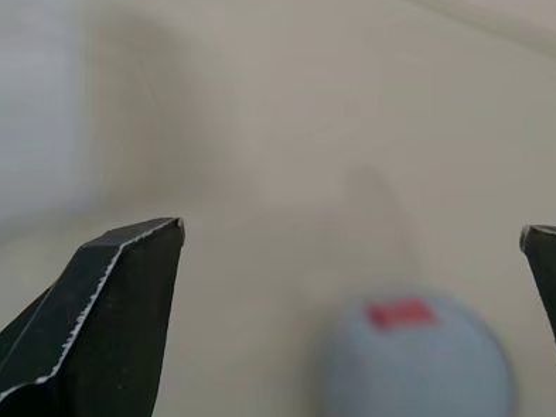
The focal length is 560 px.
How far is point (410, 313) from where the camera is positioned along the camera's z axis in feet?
0.51

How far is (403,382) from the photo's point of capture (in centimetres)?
14.2

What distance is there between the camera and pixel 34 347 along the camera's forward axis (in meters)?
0.06

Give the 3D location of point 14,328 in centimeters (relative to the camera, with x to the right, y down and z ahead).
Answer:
(-3.0, 1.4, 6.5)

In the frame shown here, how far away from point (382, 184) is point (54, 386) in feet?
0.47

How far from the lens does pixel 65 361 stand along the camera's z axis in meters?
0.06

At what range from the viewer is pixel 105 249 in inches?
3.01

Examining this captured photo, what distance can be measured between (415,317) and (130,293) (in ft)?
0.33

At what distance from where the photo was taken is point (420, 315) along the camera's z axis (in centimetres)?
15.5

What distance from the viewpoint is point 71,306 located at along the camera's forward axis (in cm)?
6.6

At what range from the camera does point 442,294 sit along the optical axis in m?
0.16

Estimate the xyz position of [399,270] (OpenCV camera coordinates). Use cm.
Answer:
(3.6, 1.8, 16.4)

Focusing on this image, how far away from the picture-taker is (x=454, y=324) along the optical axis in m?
0.15

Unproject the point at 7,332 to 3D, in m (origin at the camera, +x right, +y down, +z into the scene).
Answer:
(-0.031, 0.014, 0.065)
